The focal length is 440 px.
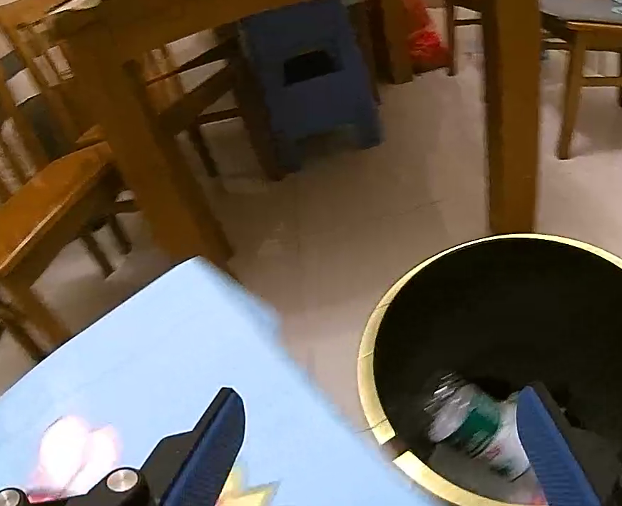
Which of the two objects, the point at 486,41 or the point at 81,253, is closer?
the point at 486,41

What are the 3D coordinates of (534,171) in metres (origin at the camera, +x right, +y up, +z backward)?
(0.458, 0.176, -0.814)

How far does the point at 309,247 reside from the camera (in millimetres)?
1145

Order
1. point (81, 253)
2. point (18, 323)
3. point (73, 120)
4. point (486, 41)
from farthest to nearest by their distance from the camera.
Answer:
1. point (81, 253)
2. point (73, 120)
3. point (18, 323)
4. point (486, 41)

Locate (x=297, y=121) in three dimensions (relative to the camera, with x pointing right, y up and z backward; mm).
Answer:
(-52, 419, -1360)

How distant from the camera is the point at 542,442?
3.28 inches

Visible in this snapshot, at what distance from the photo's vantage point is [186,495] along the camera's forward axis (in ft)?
0.236

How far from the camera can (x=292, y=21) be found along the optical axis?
1.201 m

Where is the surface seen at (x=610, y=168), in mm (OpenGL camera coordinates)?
(870, 269, -1056)

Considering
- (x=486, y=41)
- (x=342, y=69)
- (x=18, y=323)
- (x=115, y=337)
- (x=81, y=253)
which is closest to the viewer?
(x=115, y=337)

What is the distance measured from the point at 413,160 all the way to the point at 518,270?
1037mm

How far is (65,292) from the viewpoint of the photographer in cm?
132.7

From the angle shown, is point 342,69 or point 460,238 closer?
point 460,238

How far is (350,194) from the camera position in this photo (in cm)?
128.4

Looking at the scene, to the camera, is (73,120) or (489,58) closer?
(489,58)

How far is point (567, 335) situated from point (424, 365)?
0.491 feet

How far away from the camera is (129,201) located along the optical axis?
41.79 inches

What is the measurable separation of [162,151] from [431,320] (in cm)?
62.1

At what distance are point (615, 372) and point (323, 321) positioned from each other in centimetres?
67.2

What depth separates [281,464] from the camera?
0.228 meters

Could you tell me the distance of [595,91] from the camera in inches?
56.61

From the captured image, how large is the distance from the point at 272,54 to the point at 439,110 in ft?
2.308

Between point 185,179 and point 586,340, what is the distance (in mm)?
788
